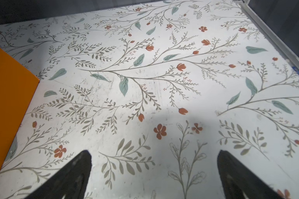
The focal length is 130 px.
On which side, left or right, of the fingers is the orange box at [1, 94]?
left
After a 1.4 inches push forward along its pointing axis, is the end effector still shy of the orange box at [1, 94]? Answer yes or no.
yes
